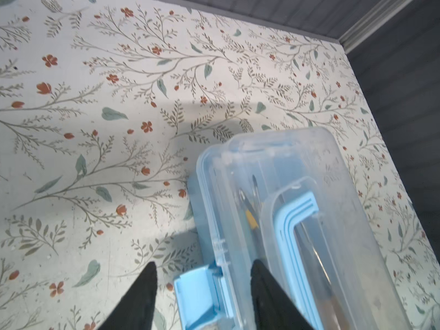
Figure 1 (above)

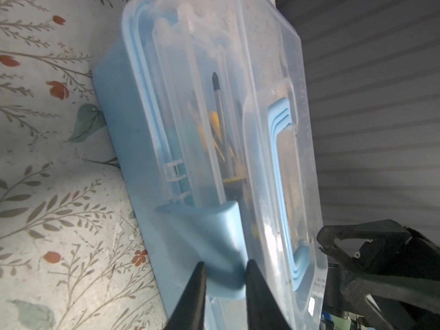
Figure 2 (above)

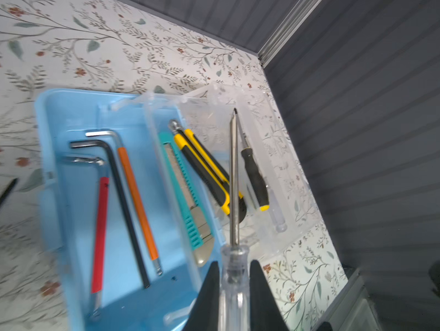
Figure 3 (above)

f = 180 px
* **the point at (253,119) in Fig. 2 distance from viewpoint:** 0.089 m
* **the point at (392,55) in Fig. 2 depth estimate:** 0.464 m
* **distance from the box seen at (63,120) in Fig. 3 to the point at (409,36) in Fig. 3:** 0.668 m
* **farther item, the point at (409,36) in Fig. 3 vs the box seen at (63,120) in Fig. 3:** the point at (409,36) in Fig. 3
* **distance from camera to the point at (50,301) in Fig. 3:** 0.205 m
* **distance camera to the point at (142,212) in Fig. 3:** 0.272 m
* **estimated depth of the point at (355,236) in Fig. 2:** 0.164 m
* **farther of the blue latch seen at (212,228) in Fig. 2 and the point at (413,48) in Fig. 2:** the point at (413,48) in Fig. 2
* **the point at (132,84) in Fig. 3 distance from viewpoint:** 0.350 m
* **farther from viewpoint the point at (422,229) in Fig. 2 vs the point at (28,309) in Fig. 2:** the point at (422,229) in Fig. 2
